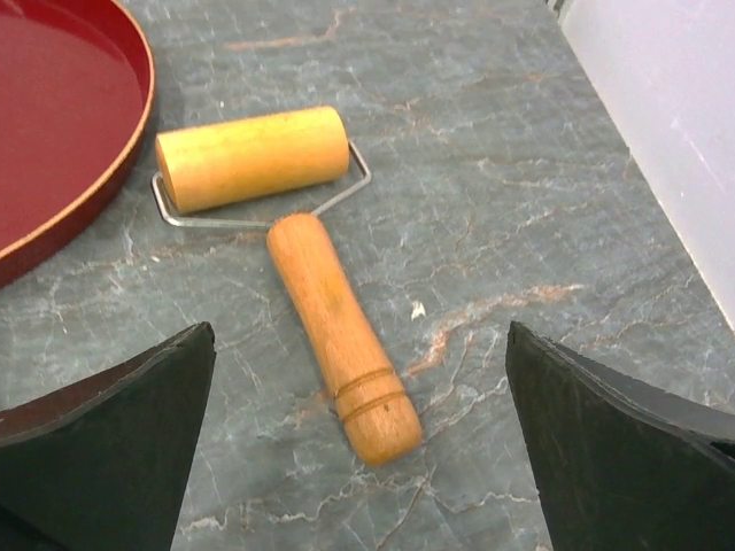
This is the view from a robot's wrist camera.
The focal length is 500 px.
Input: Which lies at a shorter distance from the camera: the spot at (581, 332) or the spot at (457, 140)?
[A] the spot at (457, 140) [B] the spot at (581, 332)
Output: B
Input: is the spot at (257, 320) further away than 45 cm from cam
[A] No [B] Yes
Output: A
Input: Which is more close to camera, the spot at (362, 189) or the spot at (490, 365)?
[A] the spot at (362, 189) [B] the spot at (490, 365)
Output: B
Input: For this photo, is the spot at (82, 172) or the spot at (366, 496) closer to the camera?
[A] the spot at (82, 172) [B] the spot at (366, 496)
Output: B
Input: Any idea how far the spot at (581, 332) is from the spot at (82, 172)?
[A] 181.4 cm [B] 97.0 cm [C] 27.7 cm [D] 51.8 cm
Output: C
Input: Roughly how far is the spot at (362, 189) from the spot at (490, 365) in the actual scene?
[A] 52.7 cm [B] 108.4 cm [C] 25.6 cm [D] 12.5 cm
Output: D
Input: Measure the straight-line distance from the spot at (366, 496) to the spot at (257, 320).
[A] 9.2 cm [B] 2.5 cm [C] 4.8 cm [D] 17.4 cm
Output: A
